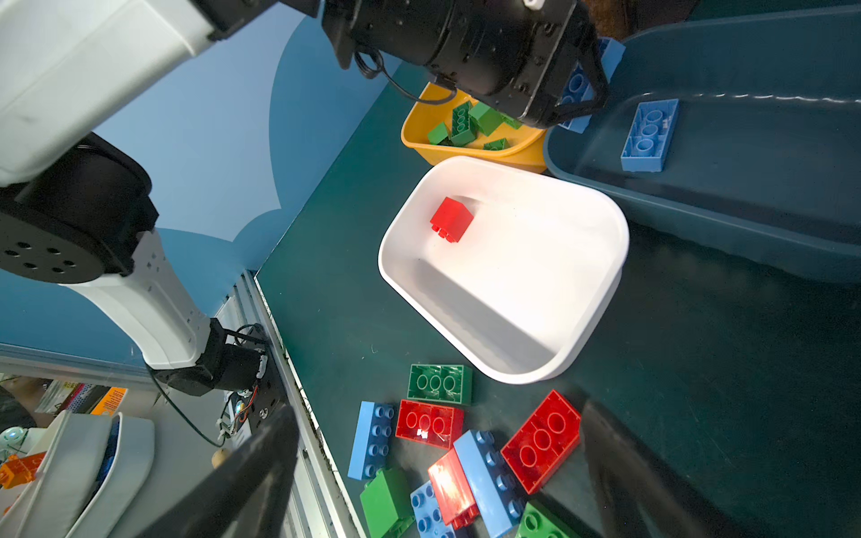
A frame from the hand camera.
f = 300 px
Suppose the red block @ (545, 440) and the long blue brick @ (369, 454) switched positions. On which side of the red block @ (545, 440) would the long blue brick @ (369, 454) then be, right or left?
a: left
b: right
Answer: b
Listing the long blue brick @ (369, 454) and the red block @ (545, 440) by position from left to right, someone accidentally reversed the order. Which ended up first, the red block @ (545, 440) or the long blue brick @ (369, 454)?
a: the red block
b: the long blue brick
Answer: a
